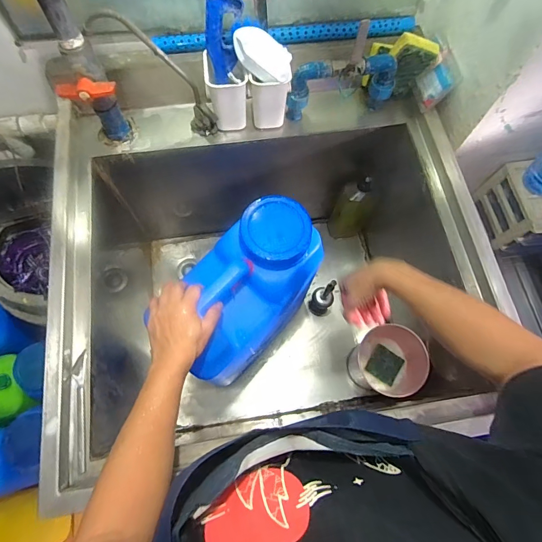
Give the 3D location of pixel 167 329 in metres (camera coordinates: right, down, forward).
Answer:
(-0.148, 0.083, 0.514)

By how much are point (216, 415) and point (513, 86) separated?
2.969 ft

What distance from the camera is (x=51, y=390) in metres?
0.513

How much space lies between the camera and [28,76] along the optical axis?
2.366ft

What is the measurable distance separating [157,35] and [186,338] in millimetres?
563

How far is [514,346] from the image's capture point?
41.2 cm

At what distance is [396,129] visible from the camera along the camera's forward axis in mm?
745

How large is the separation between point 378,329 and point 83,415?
2.139ft

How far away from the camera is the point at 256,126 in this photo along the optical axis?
0.697 m

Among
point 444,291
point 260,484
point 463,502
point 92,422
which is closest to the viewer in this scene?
point 463,502

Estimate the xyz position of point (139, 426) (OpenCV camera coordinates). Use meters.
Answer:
(-0.155, 0.183, 0.423)

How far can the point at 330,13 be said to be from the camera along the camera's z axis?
672mm

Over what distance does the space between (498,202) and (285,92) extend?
1.844 feet

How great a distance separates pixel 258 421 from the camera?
3.006 ft

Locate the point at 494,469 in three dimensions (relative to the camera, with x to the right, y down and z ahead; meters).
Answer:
(0.168, 0.150, 0.270)

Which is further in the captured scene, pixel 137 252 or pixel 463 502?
pixel 137 252

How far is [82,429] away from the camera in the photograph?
1.727 feet

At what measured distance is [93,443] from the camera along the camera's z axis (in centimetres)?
52.6

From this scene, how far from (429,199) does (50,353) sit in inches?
27.61

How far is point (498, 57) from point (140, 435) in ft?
2.463

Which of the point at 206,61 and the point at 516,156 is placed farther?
the point at 516,156

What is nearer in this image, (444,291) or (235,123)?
(444,291)

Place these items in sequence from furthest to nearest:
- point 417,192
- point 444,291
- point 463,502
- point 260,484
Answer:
point 417,192, point 444,291, point 260,484, point 463,502
